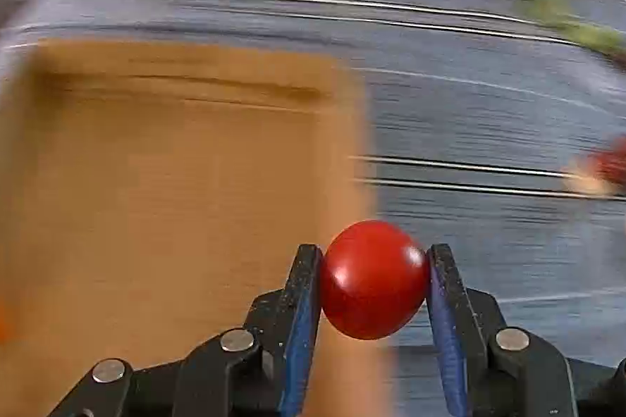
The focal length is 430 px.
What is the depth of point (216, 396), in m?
0.062
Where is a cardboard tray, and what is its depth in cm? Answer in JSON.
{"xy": [135, 189], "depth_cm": 19.8}
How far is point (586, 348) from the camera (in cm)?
20.4
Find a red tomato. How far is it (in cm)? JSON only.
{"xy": [374, 272], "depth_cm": 11.0}
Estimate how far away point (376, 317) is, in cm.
10.8
